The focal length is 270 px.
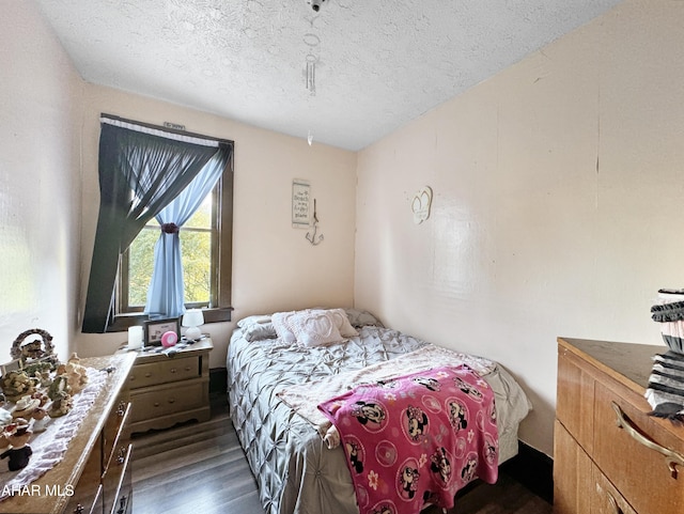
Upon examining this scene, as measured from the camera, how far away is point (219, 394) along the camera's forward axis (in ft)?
8.64

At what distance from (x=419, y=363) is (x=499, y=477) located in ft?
2.78

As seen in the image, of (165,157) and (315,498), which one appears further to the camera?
(165,157)

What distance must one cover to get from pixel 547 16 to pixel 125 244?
3224mm

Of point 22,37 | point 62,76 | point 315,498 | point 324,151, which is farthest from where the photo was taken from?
point 324,151

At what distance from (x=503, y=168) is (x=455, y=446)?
5.75 ft

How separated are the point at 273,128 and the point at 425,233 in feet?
6.29

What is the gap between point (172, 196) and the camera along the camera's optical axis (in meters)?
2.41

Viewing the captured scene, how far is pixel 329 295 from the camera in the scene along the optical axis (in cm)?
333

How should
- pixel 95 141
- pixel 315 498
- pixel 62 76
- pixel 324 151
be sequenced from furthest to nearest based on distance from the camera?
pixel 324 151, pixel 95 141, pixel 62 76, pixel 315 498

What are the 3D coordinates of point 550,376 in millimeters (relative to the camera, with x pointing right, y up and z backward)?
(1267, -726, -1657)

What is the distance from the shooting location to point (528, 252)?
5.85ft

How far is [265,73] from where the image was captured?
1.97 m

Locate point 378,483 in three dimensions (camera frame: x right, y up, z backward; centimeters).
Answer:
(15, -93, -113)

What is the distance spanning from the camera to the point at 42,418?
33.8 inches

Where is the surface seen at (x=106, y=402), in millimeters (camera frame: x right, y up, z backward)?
(-861, -531, -998)

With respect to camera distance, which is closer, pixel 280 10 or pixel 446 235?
pixel 280 10

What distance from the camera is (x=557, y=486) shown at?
0.97 metres

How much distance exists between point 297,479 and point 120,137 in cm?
276

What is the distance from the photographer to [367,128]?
2.85 m

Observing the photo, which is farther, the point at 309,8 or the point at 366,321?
the point at 366,321

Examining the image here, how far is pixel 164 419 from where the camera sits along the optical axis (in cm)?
209

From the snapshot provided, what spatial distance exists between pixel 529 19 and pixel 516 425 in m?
2.37
